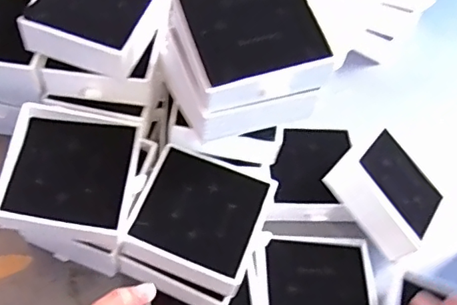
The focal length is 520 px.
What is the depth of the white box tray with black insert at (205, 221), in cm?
38.9
